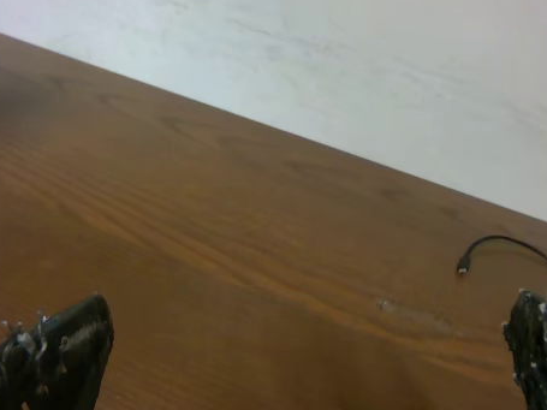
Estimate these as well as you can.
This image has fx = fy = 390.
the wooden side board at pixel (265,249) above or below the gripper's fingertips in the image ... above
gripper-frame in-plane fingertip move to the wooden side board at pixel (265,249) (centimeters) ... left: 4 and down: 14
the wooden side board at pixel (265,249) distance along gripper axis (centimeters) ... 25
